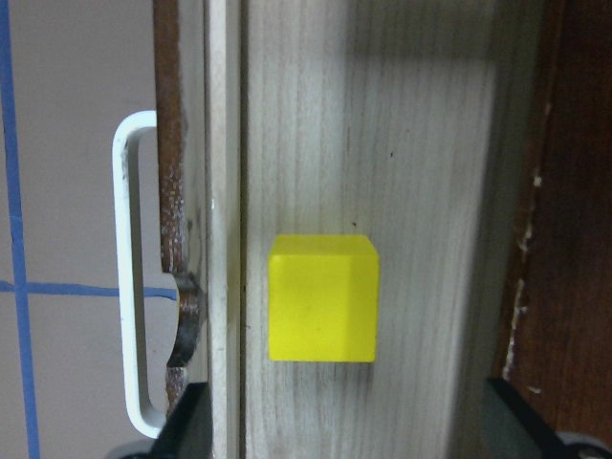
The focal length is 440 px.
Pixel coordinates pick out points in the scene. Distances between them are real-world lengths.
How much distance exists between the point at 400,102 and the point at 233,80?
8.4cm

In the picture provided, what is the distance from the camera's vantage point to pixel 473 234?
23.9cm

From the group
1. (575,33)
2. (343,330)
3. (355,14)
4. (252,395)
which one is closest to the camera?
(575,33)

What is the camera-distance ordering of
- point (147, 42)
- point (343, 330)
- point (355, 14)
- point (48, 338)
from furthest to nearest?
point (48, 338) → point (147, 42) → point (355, 14) → point (343, 330)

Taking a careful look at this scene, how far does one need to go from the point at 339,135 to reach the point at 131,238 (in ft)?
0.378

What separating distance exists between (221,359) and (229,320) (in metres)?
0.018

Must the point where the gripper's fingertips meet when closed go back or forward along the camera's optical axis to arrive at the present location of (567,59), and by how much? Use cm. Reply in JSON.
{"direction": "back", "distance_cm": 1.9}

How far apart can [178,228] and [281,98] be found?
94 mm

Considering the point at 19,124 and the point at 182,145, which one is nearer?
the point at 182,145

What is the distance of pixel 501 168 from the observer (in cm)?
23.1

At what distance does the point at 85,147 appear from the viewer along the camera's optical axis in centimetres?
35.0

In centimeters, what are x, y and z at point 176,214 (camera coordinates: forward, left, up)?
(16.7, 5.0, 0.6)

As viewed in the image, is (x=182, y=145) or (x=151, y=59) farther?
(x=151, y=59)

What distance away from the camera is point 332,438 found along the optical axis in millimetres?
264

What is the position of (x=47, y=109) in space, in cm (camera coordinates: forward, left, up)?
(34.3, 20.3, 9.5)

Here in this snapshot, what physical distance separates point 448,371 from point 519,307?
113 millimetres

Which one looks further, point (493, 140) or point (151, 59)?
point (151, 59)

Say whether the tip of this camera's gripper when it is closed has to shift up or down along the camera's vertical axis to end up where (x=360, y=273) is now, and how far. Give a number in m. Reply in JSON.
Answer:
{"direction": "up", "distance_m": 0.039}

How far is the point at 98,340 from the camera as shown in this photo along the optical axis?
1.244 ft

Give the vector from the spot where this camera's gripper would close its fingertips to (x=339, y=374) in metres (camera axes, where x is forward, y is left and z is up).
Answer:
(0.095, -0.006, -0.025)

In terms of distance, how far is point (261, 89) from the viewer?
0.224m

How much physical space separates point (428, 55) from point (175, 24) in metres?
0.126

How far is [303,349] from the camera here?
0.198m

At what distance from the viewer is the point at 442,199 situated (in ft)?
0.772

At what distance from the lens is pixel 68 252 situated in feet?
1.196

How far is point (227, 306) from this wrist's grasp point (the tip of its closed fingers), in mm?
73

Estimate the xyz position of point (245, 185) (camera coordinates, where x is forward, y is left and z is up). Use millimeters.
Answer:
(232, 33, 24)
